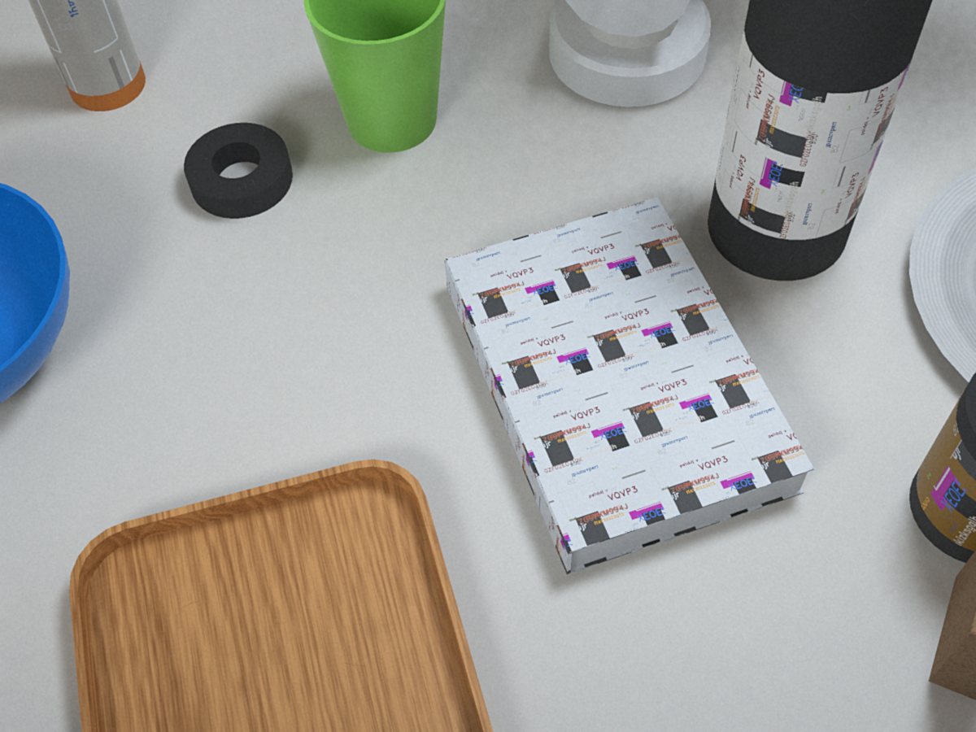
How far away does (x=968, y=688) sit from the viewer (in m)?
0.565

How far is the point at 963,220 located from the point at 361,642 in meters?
0.448

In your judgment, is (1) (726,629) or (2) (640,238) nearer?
(1) (726,629)

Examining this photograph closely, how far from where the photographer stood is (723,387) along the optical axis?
2.111ft

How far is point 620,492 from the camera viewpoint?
0.610 m

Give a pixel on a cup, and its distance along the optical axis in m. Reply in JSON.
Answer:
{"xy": [382, 71], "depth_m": 0.714}

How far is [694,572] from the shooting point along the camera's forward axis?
61.4 cm

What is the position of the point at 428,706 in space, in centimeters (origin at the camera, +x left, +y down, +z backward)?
(3.0, 16.8, -57.6)

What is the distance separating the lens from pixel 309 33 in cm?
85.6

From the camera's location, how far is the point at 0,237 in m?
0.719

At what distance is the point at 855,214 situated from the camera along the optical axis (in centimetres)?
69.2

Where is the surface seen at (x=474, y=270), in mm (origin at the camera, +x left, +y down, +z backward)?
(8, -57, -694)

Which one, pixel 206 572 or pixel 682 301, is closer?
pixel 206 572

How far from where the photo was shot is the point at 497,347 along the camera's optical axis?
2.174ft

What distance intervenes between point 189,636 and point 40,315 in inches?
9.18

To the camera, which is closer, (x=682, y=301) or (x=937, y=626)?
(x=937, y=626)

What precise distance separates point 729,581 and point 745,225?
0.704 ft

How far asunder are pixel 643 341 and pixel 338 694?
0.835 feet
